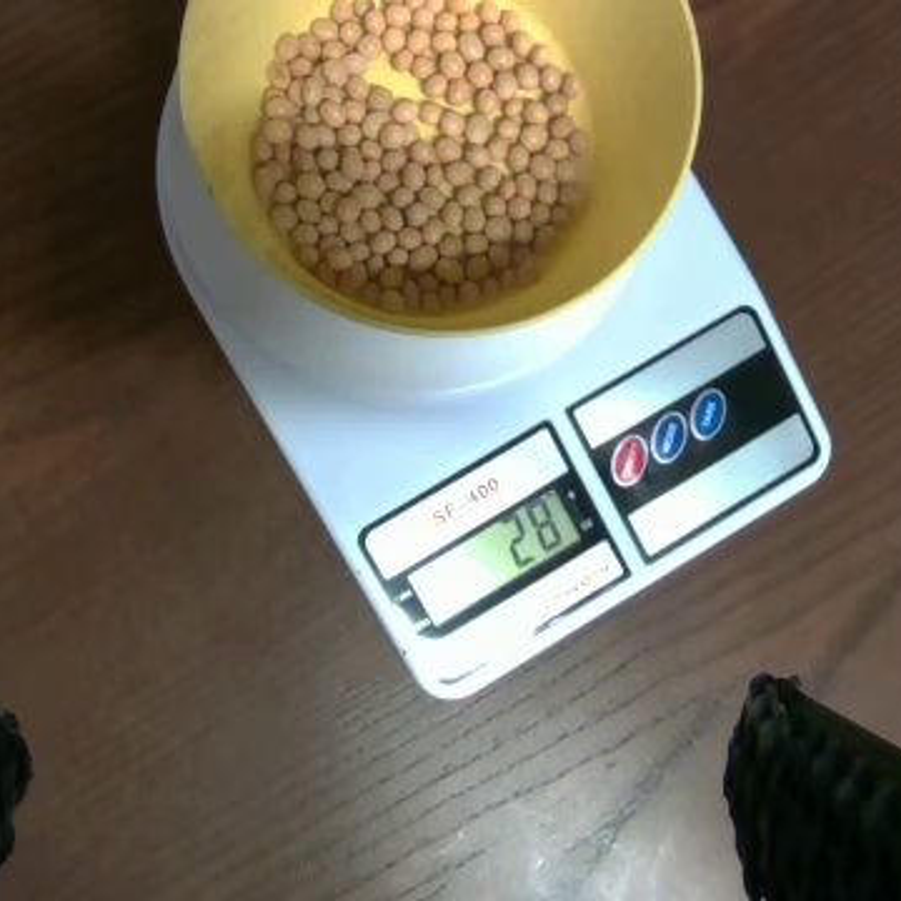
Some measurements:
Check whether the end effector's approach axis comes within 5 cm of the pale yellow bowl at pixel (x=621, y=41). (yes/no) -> no
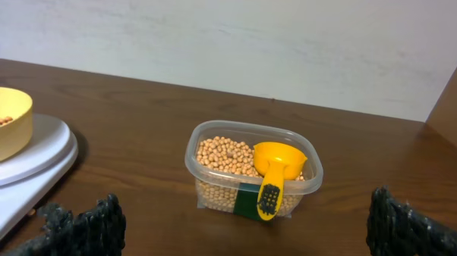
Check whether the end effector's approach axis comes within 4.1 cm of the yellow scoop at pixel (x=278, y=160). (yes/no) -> no
